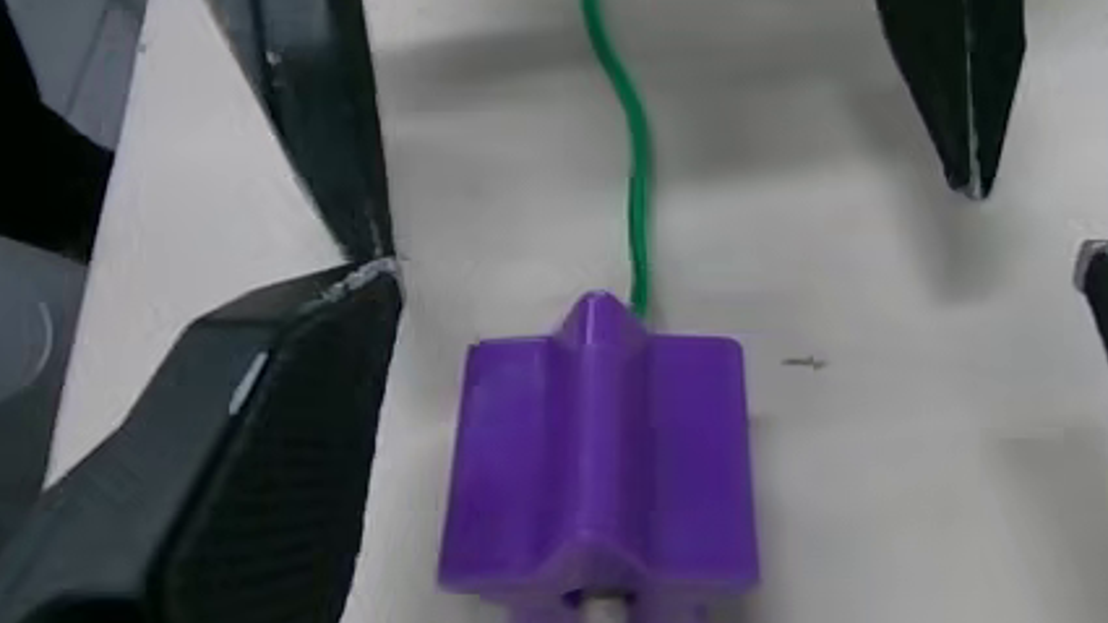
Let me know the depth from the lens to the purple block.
104 mm
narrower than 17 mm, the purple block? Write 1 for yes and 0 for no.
0
